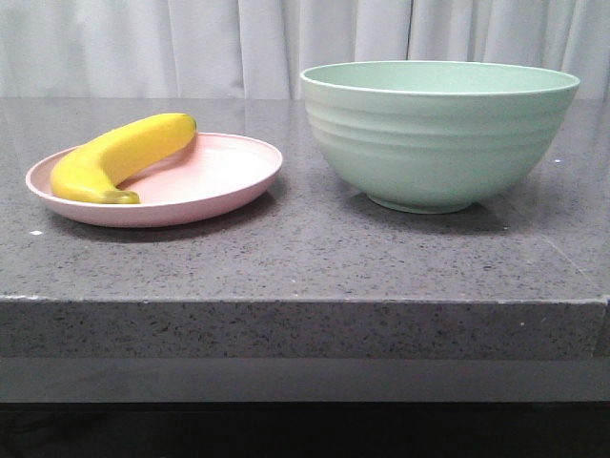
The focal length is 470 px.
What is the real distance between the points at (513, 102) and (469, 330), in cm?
13.2
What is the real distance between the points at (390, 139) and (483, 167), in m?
0.061
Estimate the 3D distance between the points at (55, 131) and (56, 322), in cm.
72.2
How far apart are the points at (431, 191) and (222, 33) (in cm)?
61.9
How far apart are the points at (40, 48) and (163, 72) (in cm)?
21.0
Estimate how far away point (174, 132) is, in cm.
43.3
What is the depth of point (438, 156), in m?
0.286
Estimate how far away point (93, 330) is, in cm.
25.8
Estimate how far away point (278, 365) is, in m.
0.291
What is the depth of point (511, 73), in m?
0.402
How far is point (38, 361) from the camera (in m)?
0.290
